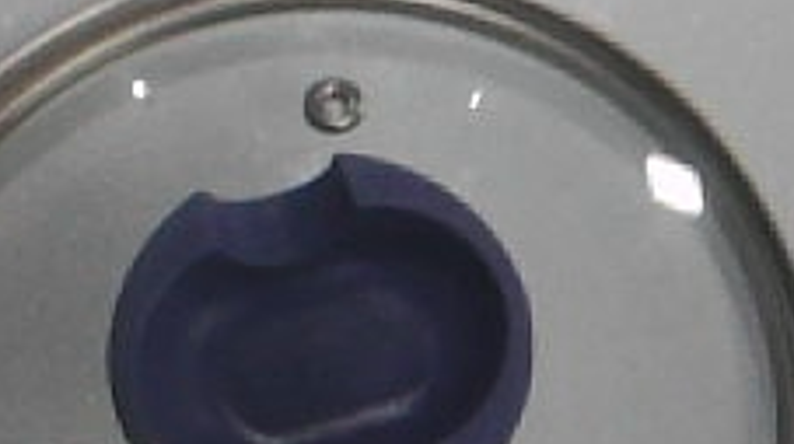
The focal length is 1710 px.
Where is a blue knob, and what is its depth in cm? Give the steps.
Pixel: (323, 347)
Edges: (116, 410), (524, 300)
Span in pixels = √((524 - 116)² + (410 - 300)²) = 423 px
True span ≈ 6.1 cm
Distance = focal length · true span / span in pixels = 1710 · 6.1 / 423 = 24.7 cm
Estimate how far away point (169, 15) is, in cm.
32.8
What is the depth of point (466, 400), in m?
0.26
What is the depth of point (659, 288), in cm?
32.6
